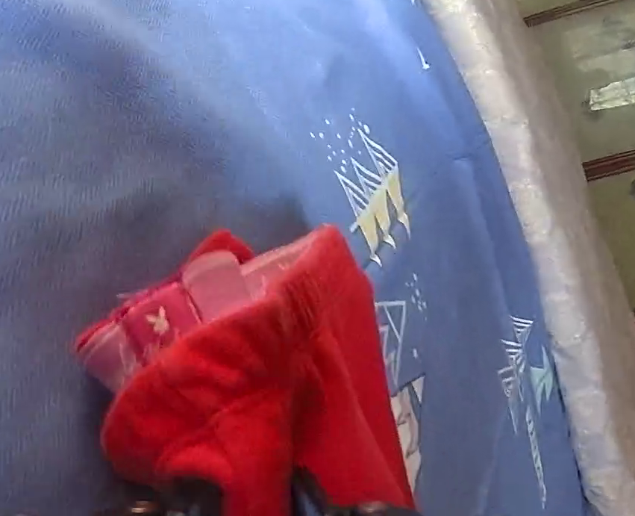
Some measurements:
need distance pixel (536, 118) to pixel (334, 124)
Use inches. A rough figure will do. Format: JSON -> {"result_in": 33}
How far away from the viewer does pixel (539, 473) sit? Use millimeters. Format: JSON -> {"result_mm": 688}
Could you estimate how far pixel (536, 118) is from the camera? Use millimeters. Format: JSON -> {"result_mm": 1055}
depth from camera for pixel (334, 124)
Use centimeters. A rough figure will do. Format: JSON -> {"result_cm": 37}
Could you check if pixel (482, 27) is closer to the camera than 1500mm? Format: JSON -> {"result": true}
